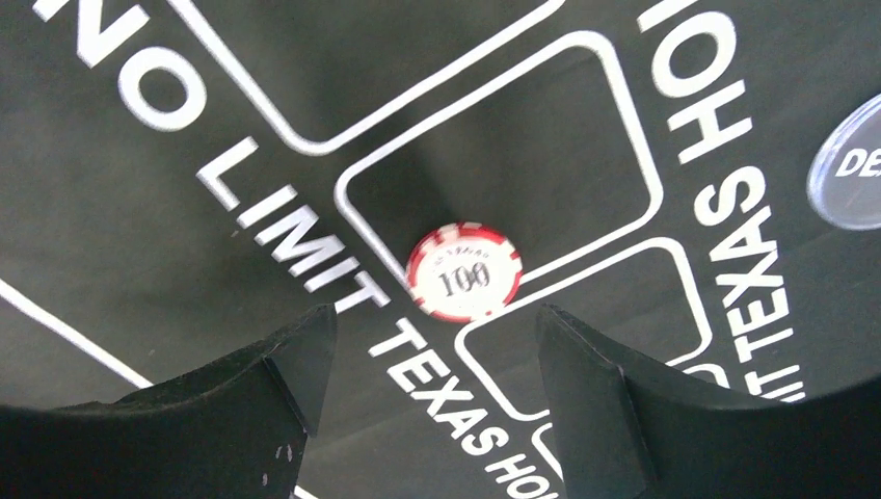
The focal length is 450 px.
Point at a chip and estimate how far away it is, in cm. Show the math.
Location: (463, 264)
Endpoints: (409, 285), (519, 258)
Apparent size = sqrt((519 - 409)**2 + (285 - 258)**2) = 113 px
Real size ~ 4.0 cm
Depth = focal length * real size / apparent size = 450 * 4.0 / 113 = 15.9 cm
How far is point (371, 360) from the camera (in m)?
0.19
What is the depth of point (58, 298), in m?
0.17
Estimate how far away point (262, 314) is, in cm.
17.4
